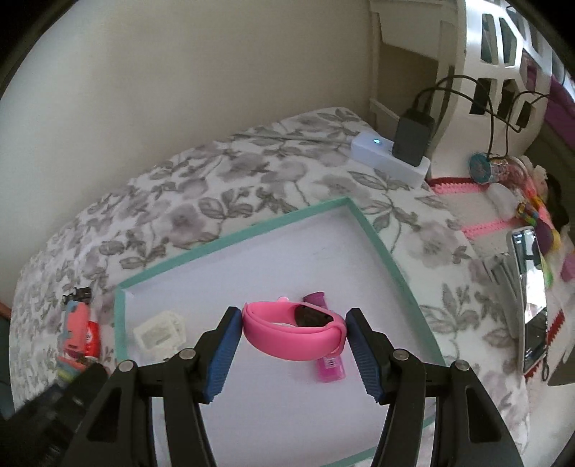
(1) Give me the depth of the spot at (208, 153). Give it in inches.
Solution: 13.9 in
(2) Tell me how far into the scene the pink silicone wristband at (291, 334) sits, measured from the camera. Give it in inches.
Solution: 3.9 in
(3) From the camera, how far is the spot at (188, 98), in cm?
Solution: 32.4 cm
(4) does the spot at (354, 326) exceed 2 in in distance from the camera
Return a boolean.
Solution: true
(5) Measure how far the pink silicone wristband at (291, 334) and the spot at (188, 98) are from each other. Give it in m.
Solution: 0.460 m
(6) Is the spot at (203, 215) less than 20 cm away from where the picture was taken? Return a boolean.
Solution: false
